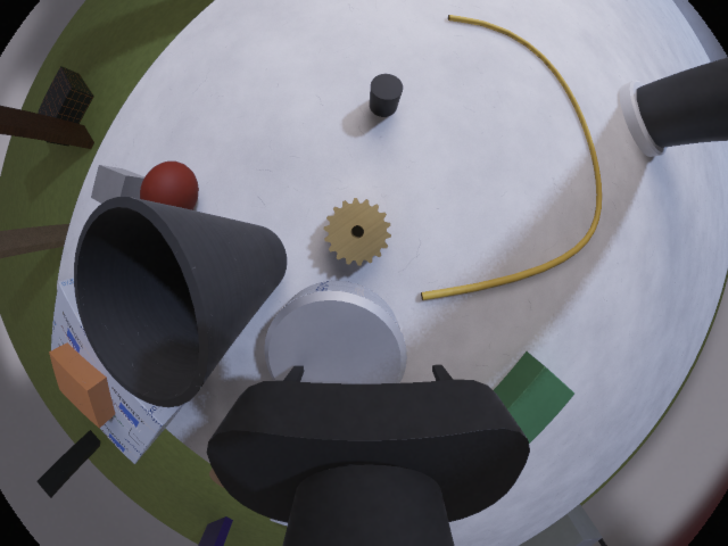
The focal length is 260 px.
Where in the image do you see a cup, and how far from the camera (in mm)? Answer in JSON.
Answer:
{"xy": [155, 297], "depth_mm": 97}

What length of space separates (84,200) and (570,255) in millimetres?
452

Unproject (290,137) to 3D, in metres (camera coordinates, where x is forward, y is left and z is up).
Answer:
(0.152, 0.048, 0.089)

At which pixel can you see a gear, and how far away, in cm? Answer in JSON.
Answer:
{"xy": [357, 245], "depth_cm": 14.6}

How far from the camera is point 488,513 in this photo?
233mm

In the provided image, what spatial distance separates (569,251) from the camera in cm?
16.4

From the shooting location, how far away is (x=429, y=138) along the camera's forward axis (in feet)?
0.504

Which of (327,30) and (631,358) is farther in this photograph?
(631,358)

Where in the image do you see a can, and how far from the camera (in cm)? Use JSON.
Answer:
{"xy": [337, 337], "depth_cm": 14.0}

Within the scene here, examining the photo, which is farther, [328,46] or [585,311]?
[585,311]

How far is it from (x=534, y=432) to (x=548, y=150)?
23.5cm

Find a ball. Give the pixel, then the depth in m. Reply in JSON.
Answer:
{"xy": [171, 185], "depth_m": 0.121}

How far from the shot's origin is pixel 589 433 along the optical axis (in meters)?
0.212

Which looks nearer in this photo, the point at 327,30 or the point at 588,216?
the point at 327,30

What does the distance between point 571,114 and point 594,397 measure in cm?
30.0

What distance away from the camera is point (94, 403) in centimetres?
9.2

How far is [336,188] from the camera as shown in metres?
0.159

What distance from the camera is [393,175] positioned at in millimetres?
158

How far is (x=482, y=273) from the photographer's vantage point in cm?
17.0

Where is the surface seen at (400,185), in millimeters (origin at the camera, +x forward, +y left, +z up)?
(159, -23, 55)

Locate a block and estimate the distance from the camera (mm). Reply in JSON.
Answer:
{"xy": [91, 380], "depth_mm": 95}

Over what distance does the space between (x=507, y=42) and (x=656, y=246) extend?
27.6cm

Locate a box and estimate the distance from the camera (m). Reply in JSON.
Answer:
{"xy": [532, 395], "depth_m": 0.158}
